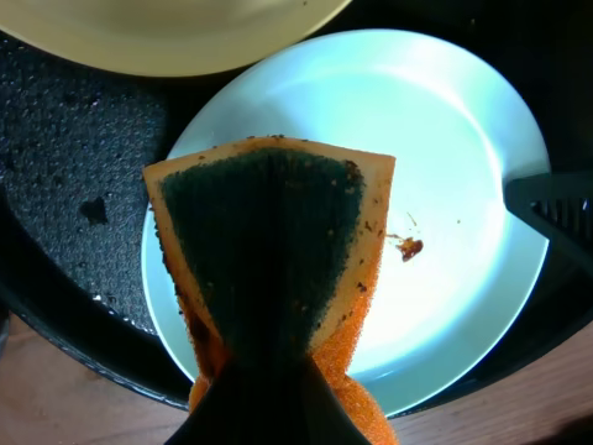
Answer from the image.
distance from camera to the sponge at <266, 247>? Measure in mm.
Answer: 75 millimetres.
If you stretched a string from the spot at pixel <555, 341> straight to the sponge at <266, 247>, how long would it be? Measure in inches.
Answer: About 9.4 inches.
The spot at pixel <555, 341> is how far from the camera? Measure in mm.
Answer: Depth: 242 millimetres.
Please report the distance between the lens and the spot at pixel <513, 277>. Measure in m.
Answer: The depth is 0.215 metres.
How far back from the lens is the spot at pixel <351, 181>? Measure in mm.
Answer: 79 millimetres, roughly.
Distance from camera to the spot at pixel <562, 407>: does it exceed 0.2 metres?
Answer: yes
